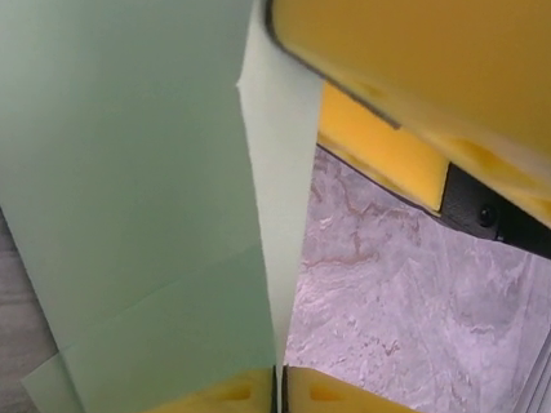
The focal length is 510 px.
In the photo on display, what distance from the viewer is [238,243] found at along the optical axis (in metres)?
0.09

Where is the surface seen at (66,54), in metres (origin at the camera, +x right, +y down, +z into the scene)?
(-0.030, -0.022, 0.073)

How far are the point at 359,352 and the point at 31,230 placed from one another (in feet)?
0.40

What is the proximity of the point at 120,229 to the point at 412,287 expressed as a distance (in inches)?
5.85

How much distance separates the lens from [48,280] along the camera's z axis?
7.8 cm

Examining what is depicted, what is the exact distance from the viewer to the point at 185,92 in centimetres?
8.4

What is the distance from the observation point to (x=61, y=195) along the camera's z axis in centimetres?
7.7

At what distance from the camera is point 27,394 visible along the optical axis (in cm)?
7.8

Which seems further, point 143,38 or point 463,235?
point 463,235

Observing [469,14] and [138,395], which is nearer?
[469,14]

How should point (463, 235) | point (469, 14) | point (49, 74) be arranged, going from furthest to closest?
point (463, 235) > point (49, 74) > point (469, 14)

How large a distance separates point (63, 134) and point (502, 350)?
34.9cm

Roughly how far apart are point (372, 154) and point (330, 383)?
50 millimetres

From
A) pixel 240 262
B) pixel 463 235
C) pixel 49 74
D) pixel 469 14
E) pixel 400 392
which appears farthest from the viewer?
pixel 463 235

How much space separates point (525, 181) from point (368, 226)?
11.4 centimetres

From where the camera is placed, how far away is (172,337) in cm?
9.1

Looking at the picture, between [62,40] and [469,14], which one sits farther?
[62,40]

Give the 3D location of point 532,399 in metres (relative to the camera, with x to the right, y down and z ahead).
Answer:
(0.231, 0.174, 0.454)

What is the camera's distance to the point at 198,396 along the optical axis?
0.08 m

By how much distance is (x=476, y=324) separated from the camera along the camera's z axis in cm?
28.7

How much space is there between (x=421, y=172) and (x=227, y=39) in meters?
0.06

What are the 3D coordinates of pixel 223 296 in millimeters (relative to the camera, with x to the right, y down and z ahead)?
(-9, 16, 93)

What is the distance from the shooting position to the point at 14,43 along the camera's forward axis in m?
0.07
